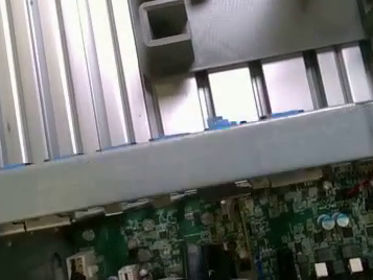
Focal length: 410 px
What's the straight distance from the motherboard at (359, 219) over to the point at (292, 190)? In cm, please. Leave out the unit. 4.5
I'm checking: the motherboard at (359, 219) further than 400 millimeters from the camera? No.
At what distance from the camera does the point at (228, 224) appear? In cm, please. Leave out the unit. 27.2
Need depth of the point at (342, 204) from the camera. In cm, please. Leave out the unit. 26.7
